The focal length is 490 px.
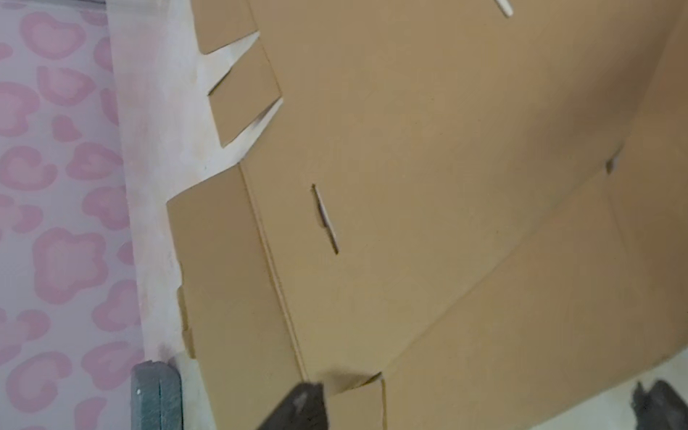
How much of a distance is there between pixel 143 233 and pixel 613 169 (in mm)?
593

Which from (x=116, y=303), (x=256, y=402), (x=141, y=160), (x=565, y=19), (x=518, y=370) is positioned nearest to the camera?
(x=565, y=19)

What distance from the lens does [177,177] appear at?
0.505m

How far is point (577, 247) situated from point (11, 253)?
29.57 inches

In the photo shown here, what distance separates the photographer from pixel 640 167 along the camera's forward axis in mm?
106

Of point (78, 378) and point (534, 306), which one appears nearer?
point (534, 306)

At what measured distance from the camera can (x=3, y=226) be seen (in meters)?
0.738

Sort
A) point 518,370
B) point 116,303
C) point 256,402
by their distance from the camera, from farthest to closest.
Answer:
1. point 116,303
2. point 256,402
3. point 518,370

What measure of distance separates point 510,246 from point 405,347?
7.5 centimetres

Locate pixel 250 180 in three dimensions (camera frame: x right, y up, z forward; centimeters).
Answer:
(-5.3, 2.2, 33.0)

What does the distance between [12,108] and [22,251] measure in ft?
0.594

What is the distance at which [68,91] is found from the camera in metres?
0.802

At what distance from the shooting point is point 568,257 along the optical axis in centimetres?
13.2

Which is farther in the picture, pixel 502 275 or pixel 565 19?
pixel 502 275

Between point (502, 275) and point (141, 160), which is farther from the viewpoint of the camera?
point (141, 160)

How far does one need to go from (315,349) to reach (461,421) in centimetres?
11.3

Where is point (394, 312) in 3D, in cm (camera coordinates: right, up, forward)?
(2.3, -3.8, 21.6)

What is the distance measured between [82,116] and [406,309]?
72.5 cm

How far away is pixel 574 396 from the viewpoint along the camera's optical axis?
131 millimetres

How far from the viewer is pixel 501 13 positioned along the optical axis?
0.146 metres

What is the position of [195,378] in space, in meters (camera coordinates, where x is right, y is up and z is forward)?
(-0.116, -0.126, 0.495)

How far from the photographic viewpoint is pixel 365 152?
0.223 meters

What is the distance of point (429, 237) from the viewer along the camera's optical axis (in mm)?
190
